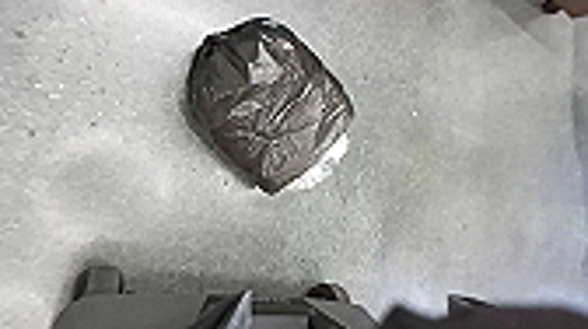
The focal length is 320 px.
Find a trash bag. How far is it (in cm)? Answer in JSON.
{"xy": [271, 106], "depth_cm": 63.9}
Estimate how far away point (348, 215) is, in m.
1.009
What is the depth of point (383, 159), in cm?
107.1
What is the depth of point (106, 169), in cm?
65.3
